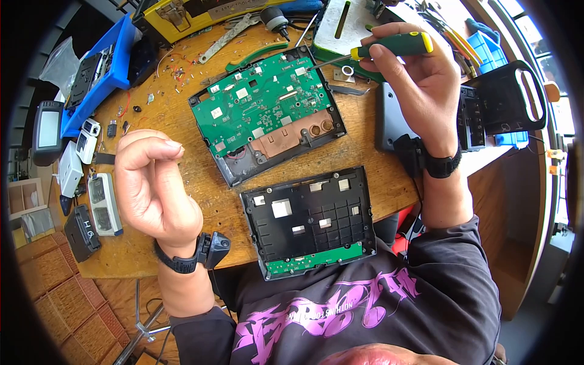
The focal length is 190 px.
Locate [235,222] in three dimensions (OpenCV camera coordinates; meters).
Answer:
(-0.093, 0.060, 0.285)

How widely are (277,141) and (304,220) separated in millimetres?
121

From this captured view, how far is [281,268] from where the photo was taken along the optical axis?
0.29 m

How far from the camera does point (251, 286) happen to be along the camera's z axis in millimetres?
369

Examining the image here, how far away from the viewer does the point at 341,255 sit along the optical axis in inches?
11.16

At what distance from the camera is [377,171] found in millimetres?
282

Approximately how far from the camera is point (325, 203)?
27.4cm

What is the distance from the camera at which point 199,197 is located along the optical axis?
27.9cm

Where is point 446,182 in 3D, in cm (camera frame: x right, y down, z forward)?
(21.7, -0.4, 19.9)

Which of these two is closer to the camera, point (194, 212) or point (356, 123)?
point (194, 212)

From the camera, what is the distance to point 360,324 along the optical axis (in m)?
0.19

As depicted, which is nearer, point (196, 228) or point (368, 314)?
point (196, 228)

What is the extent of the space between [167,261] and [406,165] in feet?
1.13

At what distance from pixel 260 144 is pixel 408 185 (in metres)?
0.26

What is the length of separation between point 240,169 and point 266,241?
0.387ft

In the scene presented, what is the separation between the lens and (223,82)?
21.6cm

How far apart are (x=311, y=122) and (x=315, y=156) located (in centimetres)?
5.3

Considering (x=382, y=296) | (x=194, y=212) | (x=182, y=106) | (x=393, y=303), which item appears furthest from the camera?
(x=182, y=106)

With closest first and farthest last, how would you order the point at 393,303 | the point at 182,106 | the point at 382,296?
the point at 393,303, the point at 382,296, the point at 182,106

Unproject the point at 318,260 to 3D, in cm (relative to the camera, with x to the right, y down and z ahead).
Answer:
(4.1, 12.3, 28.5)

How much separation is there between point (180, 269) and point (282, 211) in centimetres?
16.9

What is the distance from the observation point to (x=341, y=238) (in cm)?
28.2

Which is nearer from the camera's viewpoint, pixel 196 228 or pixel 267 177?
pixel 196 228
